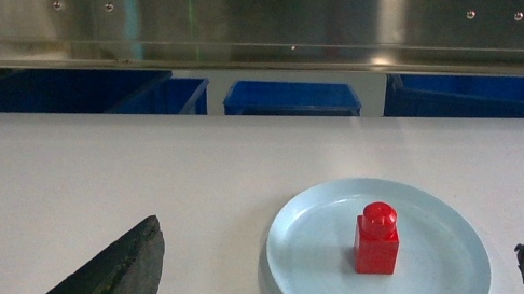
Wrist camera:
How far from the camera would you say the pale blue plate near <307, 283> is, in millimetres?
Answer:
342
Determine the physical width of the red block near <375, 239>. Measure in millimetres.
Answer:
33
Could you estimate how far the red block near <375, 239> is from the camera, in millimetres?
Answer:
335
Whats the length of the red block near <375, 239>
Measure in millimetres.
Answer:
61
